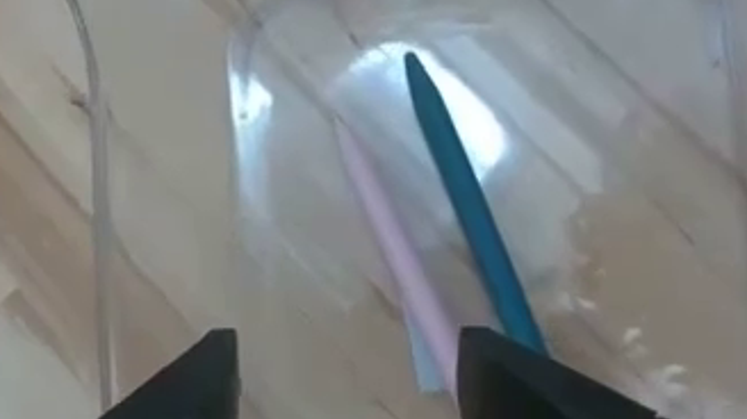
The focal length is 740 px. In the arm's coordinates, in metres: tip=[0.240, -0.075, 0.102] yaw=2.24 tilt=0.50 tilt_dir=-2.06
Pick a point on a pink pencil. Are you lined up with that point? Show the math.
Pink pencil: pixel (424, 310)
Spot straight below the gripper: (395, 325)
Error right in the picture ≈ 0.008 m
Error up in the picture ≈ 0.004 m
Picture right, in the arm's axes = (cos(yaw), sin(yaw)) = (cos(2.24), sin(2.24)) = (-0.620, 0.784)
Picture up, in the arm's axes = (-sin(yaw), cos(yaw)) = (-0.784, -0.620)
Move = error right × picture right + error up × picture up = 0.008 × (-0.620, 0.784) + 0.004 × (-0.784, -0.620) = (-0.008, 0.004) m
New position = tip + move = (0.240, -0.075) + (-0.008, 0.004) = (0.232, -0.071) m
Length of the move = √((-0.008)² + 0.004²) = 0.009 m
Lined up (within 0.02 m)? 0.009 < 0.02, so yes
